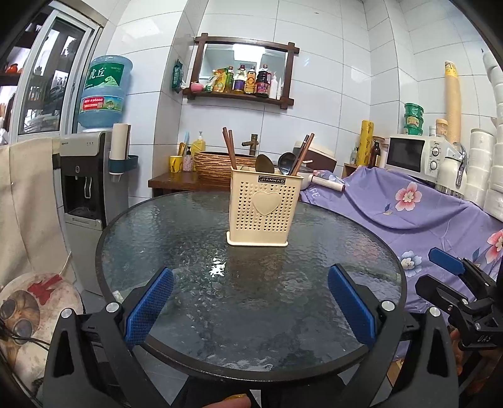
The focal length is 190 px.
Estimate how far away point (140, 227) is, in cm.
40.3
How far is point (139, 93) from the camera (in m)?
0.776
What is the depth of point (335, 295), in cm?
9.8
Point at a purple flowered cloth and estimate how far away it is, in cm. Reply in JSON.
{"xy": [409, 204], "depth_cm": 68.3}
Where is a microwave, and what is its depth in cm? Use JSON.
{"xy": [412, 154], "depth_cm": 76.9}
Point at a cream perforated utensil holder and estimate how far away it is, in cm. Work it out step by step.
Pixel: (262, 212)
Opposite edges: (229, 206), (294, 212)
Apparent size = sqrt((294 - 229)**2 + (212 - 206)**2) = 65 px
Real size ~ 13.3 cm
Distance = focal length * real size / apparent size = 190 * 13.3 / 65 = 38.9 cm
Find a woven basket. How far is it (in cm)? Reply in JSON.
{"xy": [220, 163], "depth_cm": 92.0}
